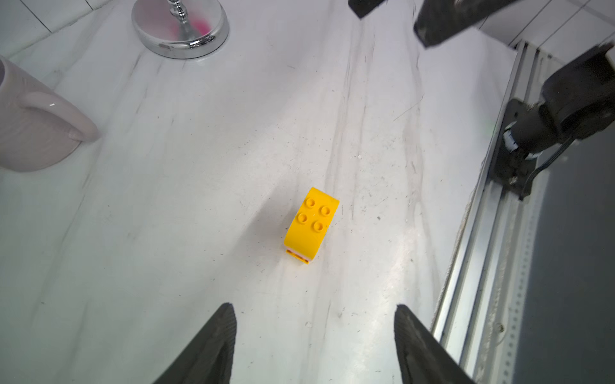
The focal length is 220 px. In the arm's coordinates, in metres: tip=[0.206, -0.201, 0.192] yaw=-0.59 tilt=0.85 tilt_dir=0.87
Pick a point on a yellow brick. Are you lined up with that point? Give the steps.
Yellow brick: pixel (312, 219)
Going straight down, the gripper lands at: (300, 295)
Error right in the image ≈ 0.006 m
Error up in the image ≈ 0.064 m
Image right, in the arm's axes = (cos(yaw), sin(yaw)) = (cos(-0.59), sin(-0.59)) = (0.831, -0.556)
Image up, in the arm's axes = (-sin(yaw), cos(yaw)) = (0.556, 0.831)
Move = error right × image right + error up × image up = 0.006 × (0.831, -0.556) + 0.064 × (0.556, 0.831) = (0.041, 0.050) m
Goal = tip + move = (0.206, -0.201) + (0.041, 0.050) = (0.247, -0.151) m
Distance to move = √(0.041² + 0.050²) = 0.065 m
Lined up (within 0.02 m)? 0.065 ≥ 0.02, so no
